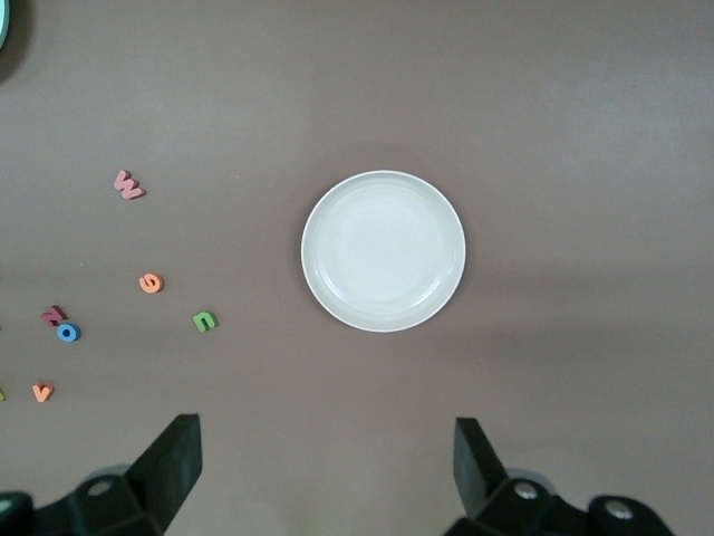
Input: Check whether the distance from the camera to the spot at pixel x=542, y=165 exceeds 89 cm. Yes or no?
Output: No.
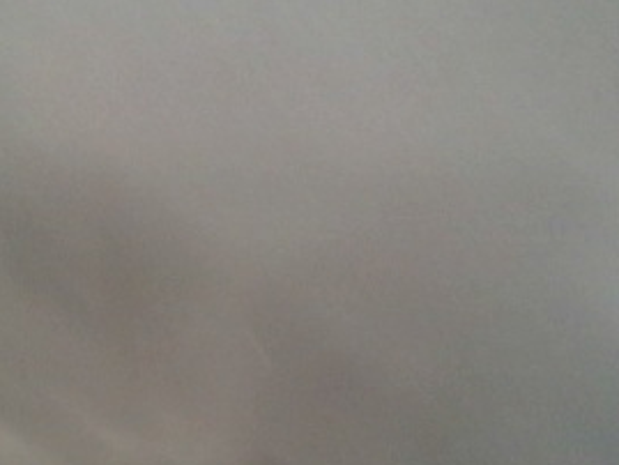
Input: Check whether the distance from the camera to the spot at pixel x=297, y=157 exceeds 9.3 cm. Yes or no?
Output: Yes.
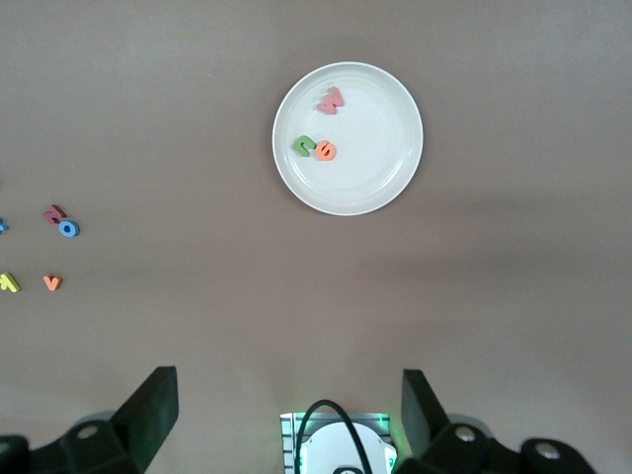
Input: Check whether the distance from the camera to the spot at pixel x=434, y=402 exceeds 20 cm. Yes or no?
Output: No.
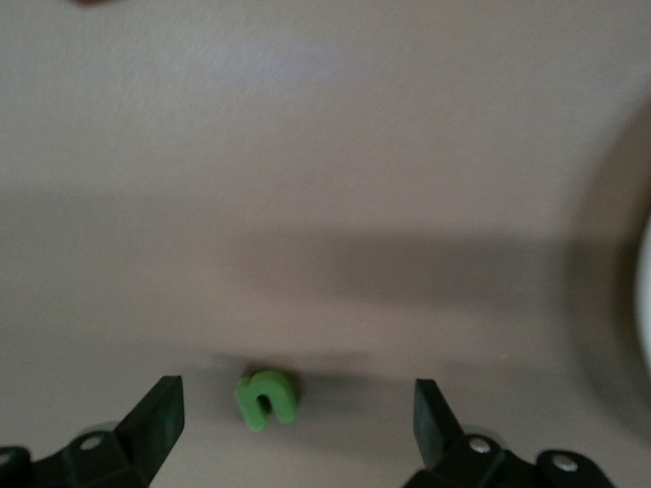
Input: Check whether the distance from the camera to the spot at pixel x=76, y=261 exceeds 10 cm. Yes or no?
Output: Yes.
